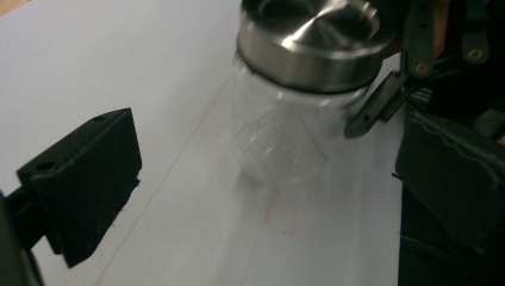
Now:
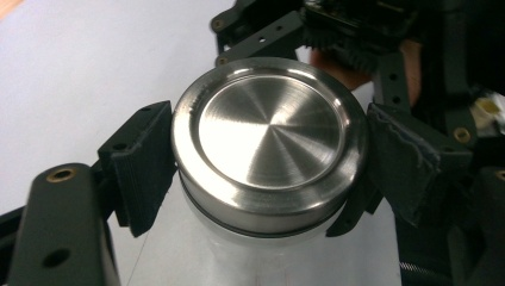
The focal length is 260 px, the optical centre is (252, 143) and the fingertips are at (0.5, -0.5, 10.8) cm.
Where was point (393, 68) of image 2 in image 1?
[424, 18]
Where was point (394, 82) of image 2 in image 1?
[422, 30]
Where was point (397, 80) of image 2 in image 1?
[425, 28]
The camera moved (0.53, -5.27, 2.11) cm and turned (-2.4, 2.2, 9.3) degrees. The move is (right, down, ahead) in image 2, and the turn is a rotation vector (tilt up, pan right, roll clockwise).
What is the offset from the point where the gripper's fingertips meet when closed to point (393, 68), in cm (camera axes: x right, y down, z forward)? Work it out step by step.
Match in image 1: (424, 18)
Lens distortion: small
Without the rotation = (424, 18) rotated by (2.4, -2.2, -9.3) degrees = (391, -18)
Parallax in y = -18 - 68 = -86 px
Pixels from centre = -18 - 143 = -161 px
Depth = (focal length · move down - pixels from centre · move ahead) / parallax = (260 · (-5.27) - (-161) · 2.11) / (-86) = (-1370.2 - (-339.71)) / (-86) = -1030.49 / (-86) = 12.0 cm
Right of the camera = (x - centre x) · depth / focal length = (393 - 252) · 12.0 / 260 = 6.5 cm
Down from the camera = (y - centre y) · depth / focal length = (68 - 143) · 12.0 / 260 = -3.5 cm
Offset = (right, down, depth) - fingertips = (6.5, -3.5, 12.0) - (0.5, -0.5, 10.8) = (6.0, -3.0, 1.2) cm
If I closed now, would that point be between the fingertips? no
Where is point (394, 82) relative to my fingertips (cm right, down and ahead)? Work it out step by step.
Match in image 1: (422, 30)
Lens distortion: small
Without the rotation = (422, 30) rotated by (2.4, -2.2, -9.3) degrees = (390, -6)
Parallax in y = -6 - 82 = -88 px
Pixels from centre = -6 - 143 = -149 px
Depth = (focal length · move down - pixels from centre · move ahead) / parallax = (260 · (-5.27) - (-149) · 2.11) / (-88) = (-1370.2 - (-314.39)) / (-88) = -1055.81 / (-88) = 12.0 cm
Right of the camera = (x - centre x) · depth / focal length = (394 - 252) · 12.0 / 260 = 6.6 cm
Down from the camera = (y - centre y) · depth / focal length = (82 - 143) · 12.0 / 260 = -2.8 cm
Offset = (right, down, depth) - fingertips = (6.6, -2.8, 12.0) - (0.5, -0.5, 10.8) = (6.1, -2.3, 1.2) cm
If I closed now, would that point be between the fingertips? no
